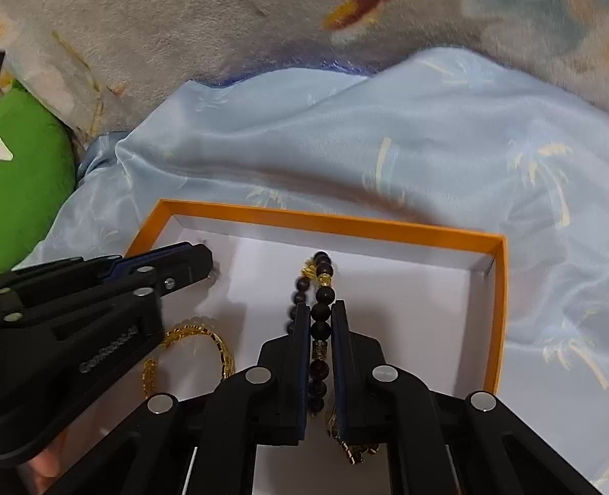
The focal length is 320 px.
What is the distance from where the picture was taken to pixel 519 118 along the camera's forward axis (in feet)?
0.41

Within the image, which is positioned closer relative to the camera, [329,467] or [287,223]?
[329,467]

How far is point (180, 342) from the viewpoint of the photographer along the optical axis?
168 mm

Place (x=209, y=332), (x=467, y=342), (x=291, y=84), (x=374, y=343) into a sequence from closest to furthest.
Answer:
(x=374, y=343) < (x=467, y=342) < (x=209, y=332) < (x=291, y=84)

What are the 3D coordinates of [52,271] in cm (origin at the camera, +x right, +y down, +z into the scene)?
(-12.2, 1.3, 11.7)

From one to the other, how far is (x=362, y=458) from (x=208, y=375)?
88 mm

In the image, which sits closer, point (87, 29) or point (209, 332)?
point (209, 332)

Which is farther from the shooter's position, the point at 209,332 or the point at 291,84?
the point at 291,84

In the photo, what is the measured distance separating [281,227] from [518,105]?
14.6cm

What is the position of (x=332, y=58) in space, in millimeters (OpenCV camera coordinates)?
(19, -136, 199)

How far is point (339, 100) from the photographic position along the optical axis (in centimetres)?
15.8

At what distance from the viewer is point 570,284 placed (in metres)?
0.11

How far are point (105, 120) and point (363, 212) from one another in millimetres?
350

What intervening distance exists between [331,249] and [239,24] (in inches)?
7.08

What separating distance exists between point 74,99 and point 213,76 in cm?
22.0

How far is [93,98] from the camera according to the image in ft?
0.95

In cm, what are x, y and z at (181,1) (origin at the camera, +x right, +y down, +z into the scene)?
(-9.7, -18.4, 17.3)

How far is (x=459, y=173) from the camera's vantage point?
0.446 feet

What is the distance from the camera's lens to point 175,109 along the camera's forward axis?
0.761ft

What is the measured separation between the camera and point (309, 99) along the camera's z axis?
0.18 meters

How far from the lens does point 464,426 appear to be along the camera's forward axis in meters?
0.06

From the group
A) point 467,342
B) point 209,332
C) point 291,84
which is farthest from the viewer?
point 291,84

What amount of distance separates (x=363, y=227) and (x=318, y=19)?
0.482 ft
